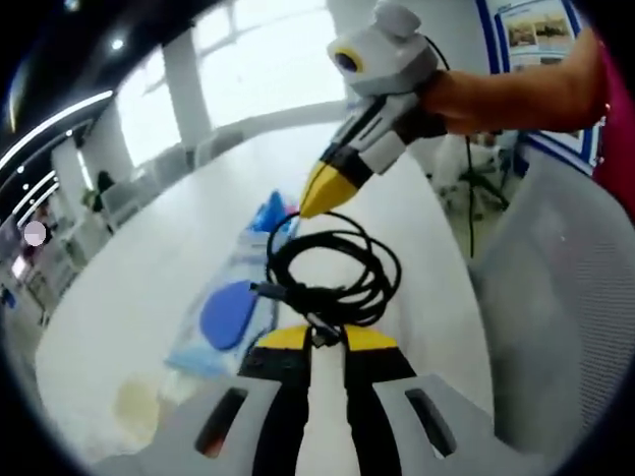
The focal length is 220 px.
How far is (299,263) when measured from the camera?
0.33 metres

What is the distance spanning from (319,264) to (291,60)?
2440 mm

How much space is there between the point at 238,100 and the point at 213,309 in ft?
8.87

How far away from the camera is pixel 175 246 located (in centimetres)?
44.4

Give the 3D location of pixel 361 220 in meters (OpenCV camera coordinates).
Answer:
(0.081, -0.033, 0.393)

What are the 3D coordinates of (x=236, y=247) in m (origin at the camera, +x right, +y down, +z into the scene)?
(-0.152, 0.018, 0.388)

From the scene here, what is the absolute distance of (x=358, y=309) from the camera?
0.14 metres

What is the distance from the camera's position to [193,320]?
247mm

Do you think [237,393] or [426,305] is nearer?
[237,393]

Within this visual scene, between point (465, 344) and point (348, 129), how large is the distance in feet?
0.82

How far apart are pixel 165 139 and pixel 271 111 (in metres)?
1.91

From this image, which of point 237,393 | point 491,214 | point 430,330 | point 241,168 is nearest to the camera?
point 237,393

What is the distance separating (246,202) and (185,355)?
42.8cm

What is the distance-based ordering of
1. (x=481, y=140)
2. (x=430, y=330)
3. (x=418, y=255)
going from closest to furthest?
(x=430, y=330) < (x=418, y=255) < (x=481, y=140)

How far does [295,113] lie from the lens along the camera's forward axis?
215.2cm

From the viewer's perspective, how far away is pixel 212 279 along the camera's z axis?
332 millimetres

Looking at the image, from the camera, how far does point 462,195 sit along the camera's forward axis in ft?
5.36

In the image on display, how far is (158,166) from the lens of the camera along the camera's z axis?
6.086ft

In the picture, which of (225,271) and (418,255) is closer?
(418,255)

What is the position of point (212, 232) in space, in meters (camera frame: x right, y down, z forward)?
(-0.244, -0.012, 0.460)

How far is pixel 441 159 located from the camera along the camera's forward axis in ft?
4.18

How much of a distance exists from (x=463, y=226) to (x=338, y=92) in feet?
5.93
